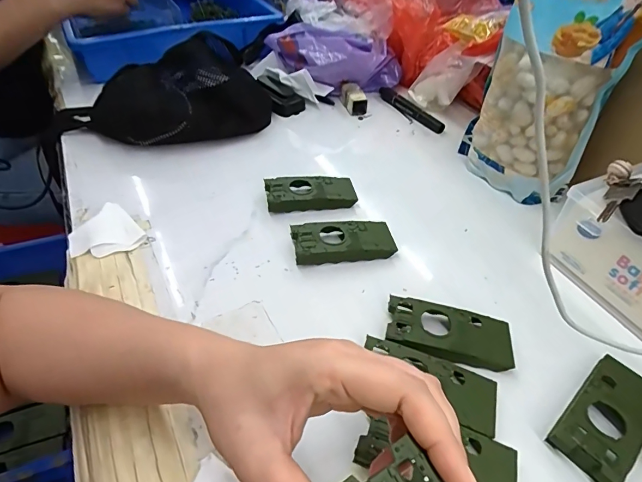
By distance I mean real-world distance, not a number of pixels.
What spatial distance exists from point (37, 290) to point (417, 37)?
618mm

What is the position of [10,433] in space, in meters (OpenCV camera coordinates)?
(-0.362, 0.224, 0.475)

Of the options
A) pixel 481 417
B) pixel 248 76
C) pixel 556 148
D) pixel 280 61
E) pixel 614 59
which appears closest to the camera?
pixel 481 417

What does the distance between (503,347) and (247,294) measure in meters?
0.229

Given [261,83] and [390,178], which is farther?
[261,83]

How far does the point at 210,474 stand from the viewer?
269 mm

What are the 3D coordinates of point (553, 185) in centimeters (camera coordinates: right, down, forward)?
(27.5, -6.6, 48.2)

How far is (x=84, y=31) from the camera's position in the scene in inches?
27.96

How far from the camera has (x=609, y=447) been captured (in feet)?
0.915

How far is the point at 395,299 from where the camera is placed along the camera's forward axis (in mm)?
362

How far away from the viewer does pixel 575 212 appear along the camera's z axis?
0.389 metres

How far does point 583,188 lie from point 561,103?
98 millimetres

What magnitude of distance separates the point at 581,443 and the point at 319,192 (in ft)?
1.060

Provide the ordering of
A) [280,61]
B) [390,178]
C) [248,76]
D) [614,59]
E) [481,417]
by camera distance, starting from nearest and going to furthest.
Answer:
[481,417] < [614,59] < [390,178] < [248,76] < [280,61]

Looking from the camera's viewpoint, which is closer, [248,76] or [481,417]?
[481,417]

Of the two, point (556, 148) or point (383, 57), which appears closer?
point (556, 148)

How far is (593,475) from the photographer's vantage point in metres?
0.270

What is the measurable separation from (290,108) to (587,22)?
0.391 metres

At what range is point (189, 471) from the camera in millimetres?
272

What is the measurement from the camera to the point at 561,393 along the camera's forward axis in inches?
12.49

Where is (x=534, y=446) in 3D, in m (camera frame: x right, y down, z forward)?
(0.151, 0.145, 0.289)

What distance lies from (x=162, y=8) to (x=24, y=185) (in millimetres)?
403

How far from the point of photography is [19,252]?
1.995 feet
